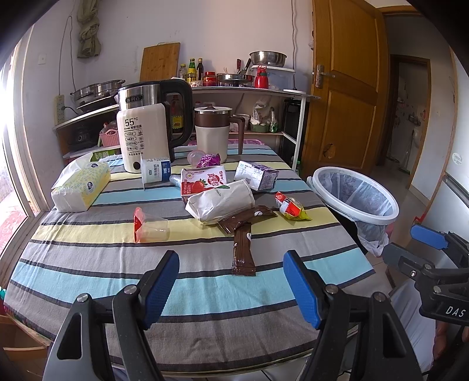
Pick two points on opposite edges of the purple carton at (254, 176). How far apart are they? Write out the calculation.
Actual size ≈ 7.3 cm
Opposite edges: (235, 170), (274, 183)
Size in the image = √((274 - 235)² + (183 - 170)²) = 41 px
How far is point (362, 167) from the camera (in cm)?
132.0
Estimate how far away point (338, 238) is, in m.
0.235
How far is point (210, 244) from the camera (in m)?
0.224
